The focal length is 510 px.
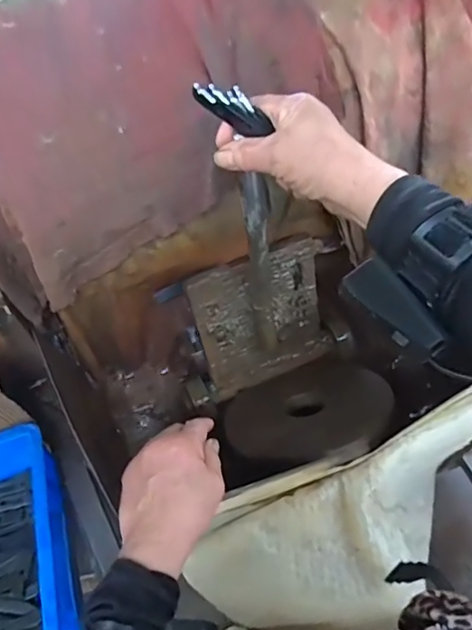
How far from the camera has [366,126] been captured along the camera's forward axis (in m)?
0.511

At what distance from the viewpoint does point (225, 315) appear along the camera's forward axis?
0.579 meters

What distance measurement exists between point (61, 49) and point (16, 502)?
0.501 meters

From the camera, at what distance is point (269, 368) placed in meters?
0.653

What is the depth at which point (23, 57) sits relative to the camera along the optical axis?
1.313ft

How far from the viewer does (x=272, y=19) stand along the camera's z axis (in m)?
0.445

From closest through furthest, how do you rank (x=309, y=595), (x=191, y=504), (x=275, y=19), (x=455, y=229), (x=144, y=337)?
1. (x=455, y=229)
2. (x=191, y=504)
3. (x=275, y=19)
4. (x=309, y=595)
5. (x=144, y=337)

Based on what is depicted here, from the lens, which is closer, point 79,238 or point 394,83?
point 79,238

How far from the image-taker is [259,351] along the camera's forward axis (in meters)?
0.621

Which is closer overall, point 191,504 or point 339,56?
point 191,504

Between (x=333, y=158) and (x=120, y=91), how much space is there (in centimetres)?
19.5

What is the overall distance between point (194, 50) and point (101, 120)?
9.8cm

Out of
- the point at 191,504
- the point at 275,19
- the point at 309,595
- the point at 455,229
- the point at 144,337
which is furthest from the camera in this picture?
the point at 144,337

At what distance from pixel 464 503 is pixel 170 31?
113.5 centimetres

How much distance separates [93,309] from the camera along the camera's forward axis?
0.540m

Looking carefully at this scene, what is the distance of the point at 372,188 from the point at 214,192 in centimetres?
17.5

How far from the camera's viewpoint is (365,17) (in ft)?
1.564

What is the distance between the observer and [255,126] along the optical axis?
0.393m

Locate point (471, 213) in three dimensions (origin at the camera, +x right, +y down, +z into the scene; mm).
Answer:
(141, -60, 315)

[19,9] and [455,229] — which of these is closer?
[455,229]

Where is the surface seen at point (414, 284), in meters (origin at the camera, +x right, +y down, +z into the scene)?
(0.112, -0.019, 0.328)

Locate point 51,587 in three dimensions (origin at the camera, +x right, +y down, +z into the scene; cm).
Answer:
(-17.7, 26.3, 47.8)

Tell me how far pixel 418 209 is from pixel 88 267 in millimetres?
292
